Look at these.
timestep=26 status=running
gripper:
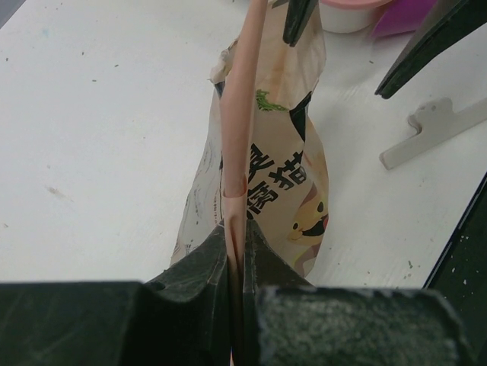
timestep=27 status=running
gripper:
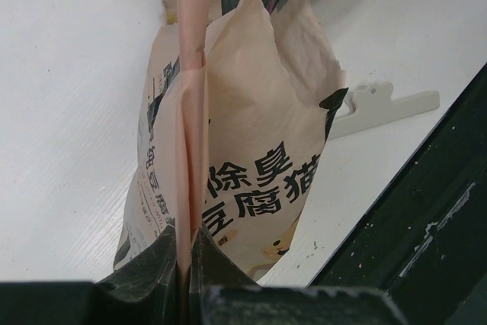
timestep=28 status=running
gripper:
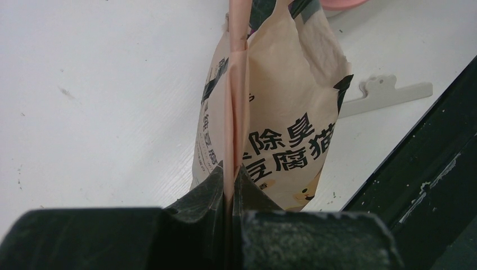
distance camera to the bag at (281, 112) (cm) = 15.4
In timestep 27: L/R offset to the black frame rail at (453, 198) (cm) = 28.0 to the right
